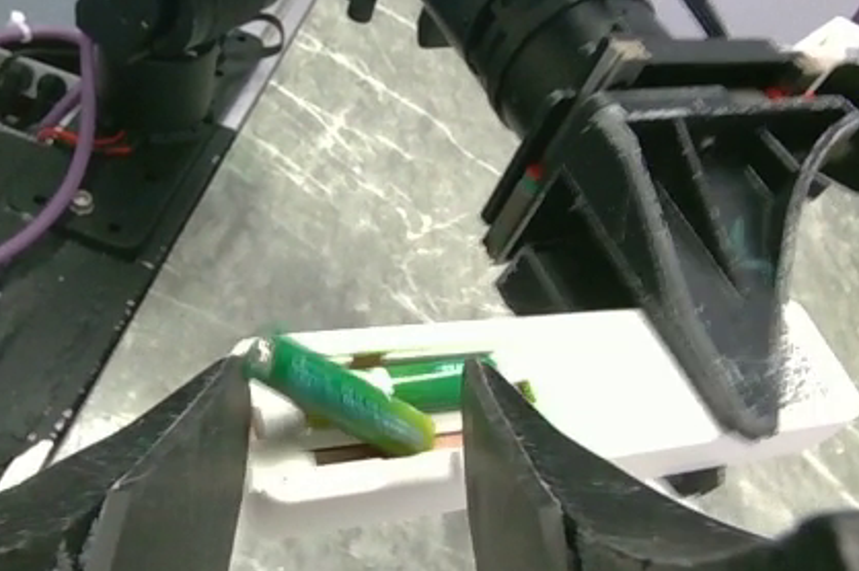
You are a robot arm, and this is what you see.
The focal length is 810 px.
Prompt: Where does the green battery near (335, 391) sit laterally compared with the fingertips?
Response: left by 0.003m

